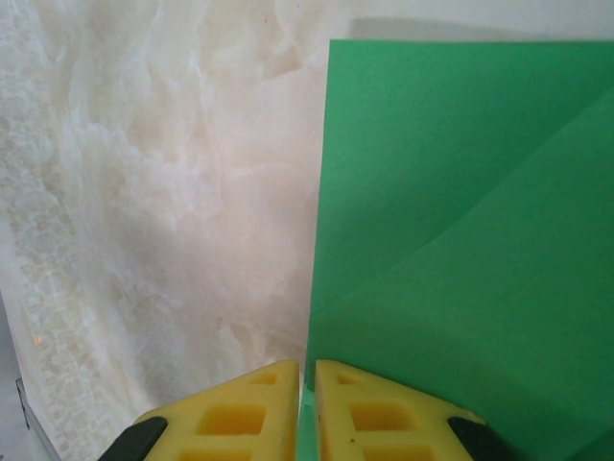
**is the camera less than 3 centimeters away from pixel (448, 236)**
No.

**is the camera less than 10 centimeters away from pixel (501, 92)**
Yes.

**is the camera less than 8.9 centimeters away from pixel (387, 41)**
Yes.

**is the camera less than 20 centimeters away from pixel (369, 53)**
Yes.

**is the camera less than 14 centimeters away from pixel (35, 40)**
No.

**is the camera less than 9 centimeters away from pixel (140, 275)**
No.

